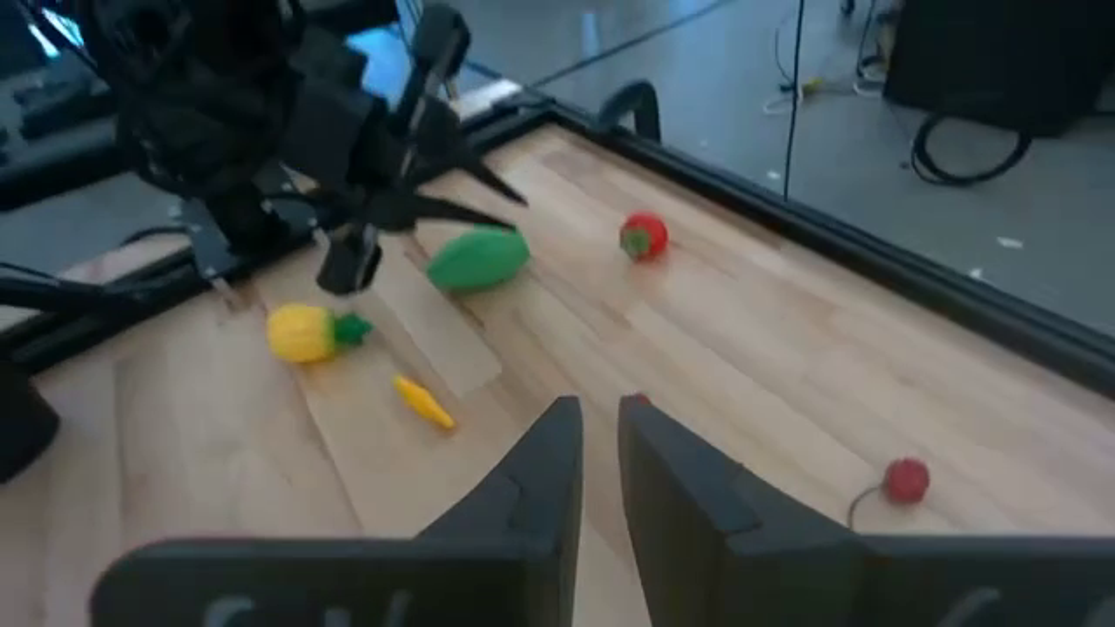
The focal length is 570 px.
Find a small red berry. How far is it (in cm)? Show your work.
Location: (908, 471)
Edge pixels: (906, 458), (906, 504)
Span in pixels = 504 - 458 = 46 px
Physical span ~ 2.3 cm
Depth = focal length * physical span / span in pixels = 570 * 2.3 / 46 = 28.5 cm
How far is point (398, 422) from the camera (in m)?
0.40
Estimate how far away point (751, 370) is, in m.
0.38
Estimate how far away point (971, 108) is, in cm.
182.2
